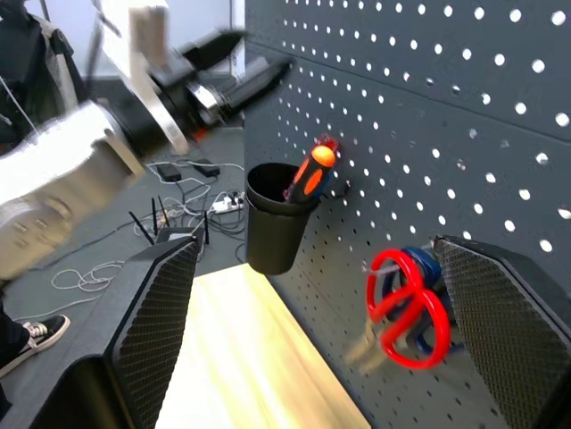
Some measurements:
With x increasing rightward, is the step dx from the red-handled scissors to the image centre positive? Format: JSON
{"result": "no"}
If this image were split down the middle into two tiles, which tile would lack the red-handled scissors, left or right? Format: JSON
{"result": "left"}
